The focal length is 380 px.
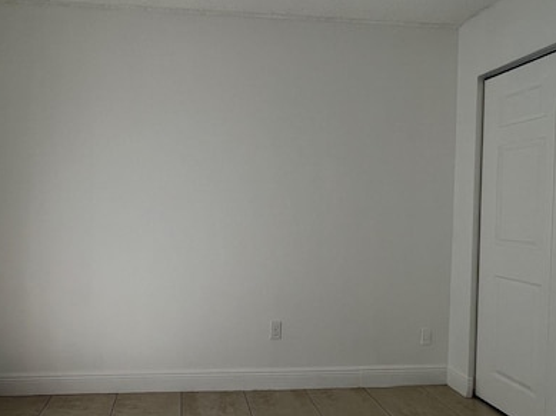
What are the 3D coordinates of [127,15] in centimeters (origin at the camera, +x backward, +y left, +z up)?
(-238, 101, 128)

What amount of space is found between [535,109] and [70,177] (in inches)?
111

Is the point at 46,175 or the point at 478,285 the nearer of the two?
the point at 46,175

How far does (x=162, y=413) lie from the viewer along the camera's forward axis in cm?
220

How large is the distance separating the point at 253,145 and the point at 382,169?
93 cm

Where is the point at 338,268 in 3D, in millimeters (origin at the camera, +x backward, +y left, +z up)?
(-2781, -389, -426)

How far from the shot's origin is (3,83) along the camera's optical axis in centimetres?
217

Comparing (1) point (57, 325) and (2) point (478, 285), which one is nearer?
(1) point (57, 325)

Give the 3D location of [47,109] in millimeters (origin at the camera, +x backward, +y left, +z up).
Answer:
(-2245, 1511, 648)

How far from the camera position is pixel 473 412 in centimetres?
262

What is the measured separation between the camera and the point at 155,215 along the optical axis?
96.0 inches

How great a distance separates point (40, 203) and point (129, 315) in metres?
0.95

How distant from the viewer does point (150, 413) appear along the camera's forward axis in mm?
2184

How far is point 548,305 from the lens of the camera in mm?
2377

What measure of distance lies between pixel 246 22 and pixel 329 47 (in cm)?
60

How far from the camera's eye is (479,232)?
2.85 meters

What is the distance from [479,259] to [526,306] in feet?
1.39

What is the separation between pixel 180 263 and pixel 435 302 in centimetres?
186

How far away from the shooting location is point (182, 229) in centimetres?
249

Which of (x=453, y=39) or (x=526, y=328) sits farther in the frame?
(x=453, y=39)

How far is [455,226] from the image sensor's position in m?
2.98
